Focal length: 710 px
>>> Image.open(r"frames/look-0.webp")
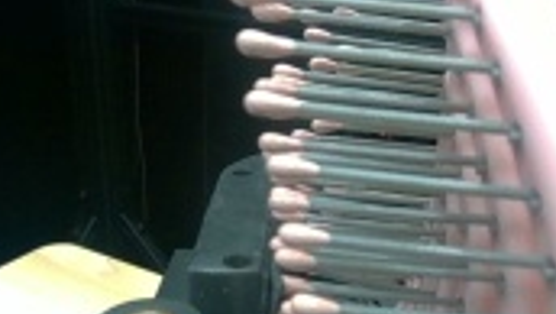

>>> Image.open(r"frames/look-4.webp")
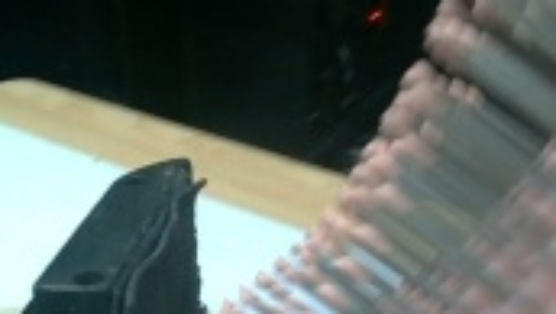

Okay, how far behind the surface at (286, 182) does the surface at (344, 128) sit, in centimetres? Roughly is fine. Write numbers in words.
one hundred thirty-six centimetres
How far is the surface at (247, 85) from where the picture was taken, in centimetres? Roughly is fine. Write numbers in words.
one hundred fifty-four centimetres
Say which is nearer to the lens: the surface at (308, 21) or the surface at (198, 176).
the surface at (198, 176)
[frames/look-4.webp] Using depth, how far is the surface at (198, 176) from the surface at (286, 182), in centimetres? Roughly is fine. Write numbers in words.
six centimetres
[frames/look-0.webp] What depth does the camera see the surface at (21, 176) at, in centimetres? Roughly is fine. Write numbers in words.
one hundred forty centimetres
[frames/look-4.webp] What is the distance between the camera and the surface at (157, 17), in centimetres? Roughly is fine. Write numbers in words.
one hundred forty-two centimetres
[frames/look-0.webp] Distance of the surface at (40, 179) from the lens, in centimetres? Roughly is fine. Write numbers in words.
one hundred forty-four centimetres
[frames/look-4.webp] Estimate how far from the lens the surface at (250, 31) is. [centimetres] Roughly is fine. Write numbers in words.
one hundred forty-nine centimetres
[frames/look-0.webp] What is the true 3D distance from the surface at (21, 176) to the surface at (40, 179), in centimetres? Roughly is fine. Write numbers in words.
four centimetres
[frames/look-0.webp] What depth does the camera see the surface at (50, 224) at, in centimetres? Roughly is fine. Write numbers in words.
one hundred forty-seven centimetres
